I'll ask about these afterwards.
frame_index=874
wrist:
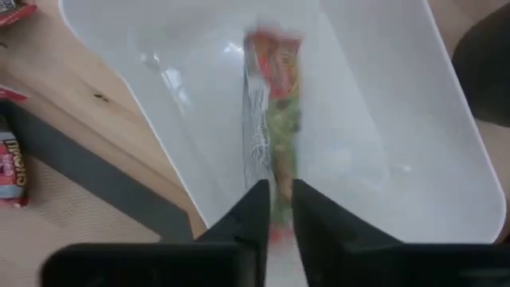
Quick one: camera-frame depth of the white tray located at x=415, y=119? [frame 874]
The white tray located at x=415, y=119 sits about 14.7 cm away.

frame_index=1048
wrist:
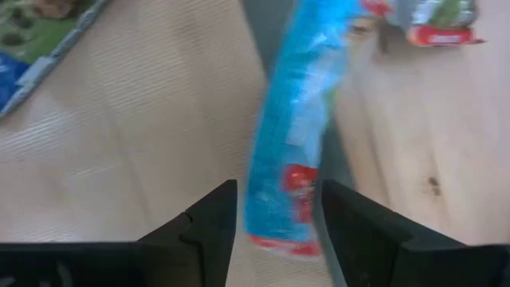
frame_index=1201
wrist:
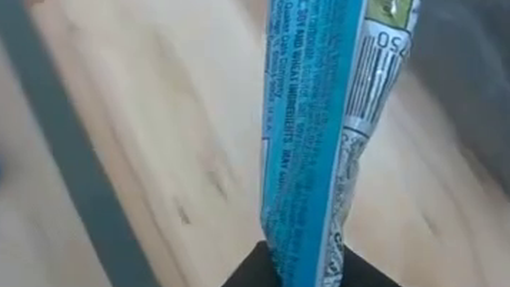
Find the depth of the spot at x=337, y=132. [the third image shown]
8.0 cm or so.

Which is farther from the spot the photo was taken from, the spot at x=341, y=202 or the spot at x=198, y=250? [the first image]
Looks like the spot at x=341, y=202.

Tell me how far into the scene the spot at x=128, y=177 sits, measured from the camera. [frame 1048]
I'd estimate 13.7 cm.

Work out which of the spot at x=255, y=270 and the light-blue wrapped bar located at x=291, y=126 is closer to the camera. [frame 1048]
It's the light-blue wrapped bar located at x=291, y=126.

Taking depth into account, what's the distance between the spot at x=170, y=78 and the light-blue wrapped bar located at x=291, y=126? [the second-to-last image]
~6.6 cm

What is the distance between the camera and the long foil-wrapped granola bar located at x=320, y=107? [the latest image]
8.2 cm.

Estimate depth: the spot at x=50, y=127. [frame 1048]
Looks like 13.5 cm.

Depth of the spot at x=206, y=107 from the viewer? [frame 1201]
I'd estimate 27.6 cm.

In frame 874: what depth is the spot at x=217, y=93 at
Its depth is about 18.6 cm.

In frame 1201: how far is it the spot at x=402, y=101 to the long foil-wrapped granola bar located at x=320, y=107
approx 20.0 cm

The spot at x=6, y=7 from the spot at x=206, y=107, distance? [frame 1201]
My estimate is 14.3 cm.

